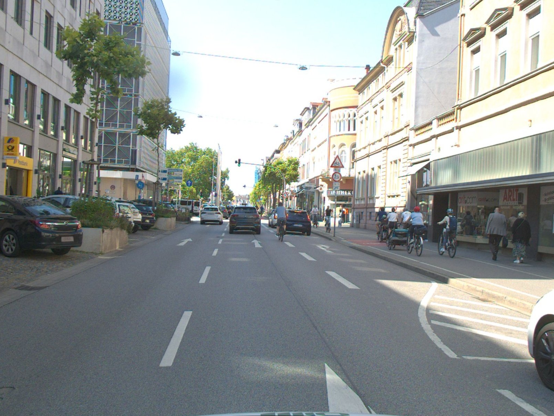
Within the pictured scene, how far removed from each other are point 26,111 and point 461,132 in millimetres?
25372

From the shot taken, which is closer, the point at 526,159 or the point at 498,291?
the point at 498,291

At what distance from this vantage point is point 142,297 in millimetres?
9378

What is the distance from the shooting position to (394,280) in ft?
43.7

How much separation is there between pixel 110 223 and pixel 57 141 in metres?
24.6

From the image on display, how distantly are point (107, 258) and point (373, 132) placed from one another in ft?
107

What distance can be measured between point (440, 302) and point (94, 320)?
6073 millimetres

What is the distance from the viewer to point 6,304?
28.5ft

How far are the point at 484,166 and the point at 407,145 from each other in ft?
39.0

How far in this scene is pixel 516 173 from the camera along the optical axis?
2091 centimetres

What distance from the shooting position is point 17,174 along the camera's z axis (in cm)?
3384

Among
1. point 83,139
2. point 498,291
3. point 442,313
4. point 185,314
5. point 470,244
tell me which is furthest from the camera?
point 83,139

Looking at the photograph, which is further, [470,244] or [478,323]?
[470,244]

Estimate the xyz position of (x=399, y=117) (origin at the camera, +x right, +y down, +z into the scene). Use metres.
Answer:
(8.33, -5.88, 38.20)

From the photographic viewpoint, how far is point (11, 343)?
6233 mm

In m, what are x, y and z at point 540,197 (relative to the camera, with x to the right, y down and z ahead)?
(9.13, -0.34, 19.43)

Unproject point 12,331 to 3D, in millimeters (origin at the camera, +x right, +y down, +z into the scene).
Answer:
(-3229, 1434, 6818)

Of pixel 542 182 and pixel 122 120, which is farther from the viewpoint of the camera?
pixel 122 120

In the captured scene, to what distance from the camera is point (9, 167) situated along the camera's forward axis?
3180 cm

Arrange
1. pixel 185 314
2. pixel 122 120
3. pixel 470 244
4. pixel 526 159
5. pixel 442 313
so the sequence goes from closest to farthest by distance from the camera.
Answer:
1. pixel 185 314
2. pixel 442 313
3. pixel 526 159
4. pixel 470 244
5. pixel 122 120

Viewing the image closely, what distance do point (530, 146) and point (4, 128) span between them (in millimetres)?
26248

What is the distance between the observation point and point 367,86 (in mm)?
48152

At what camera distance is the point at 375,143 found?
43965 millimetres
